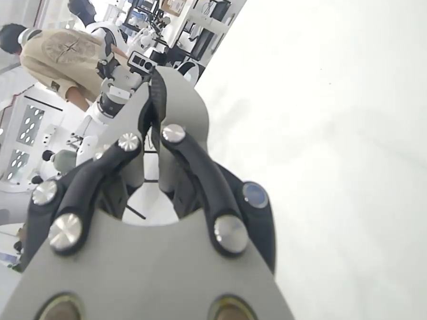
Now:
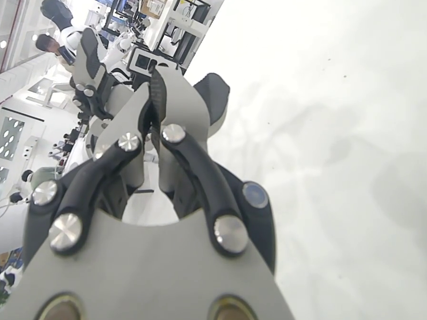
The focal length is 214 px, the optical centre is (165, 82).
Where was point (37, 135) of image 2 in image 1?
[56, 124]
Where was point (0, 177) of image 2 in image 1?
[21, 161]
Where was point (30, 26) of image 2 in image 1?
[51, 18]
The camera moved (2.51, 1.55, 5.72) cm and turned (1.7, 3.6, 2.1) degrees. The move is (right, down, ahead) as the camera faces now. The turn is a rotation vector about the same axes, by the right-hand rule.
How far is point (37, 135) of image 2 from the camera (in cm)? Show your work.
Match in image 1: (56, 124)
Lens distortion: small
Corrected for the turn = (56, 124) rotated by (-1.7, -3.6, -2.1) degrees = (39, 137)
Disparity in x = 39 - 37 = 2 px, too small to triangulate
Depth by eye ~ 503.9 cm
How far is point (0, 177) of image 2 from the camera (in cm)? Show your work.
Match in image 1: (21, 161)
Lens distortion: small
Corrected for the turn = (21, 161) rotated by (-1.7, -3.6, -2.1) degrees = (2, 178)
Disparity in x = 2 - 0 = 2 px, too small to triangulate
Depth by eye ~ 496.0 cm
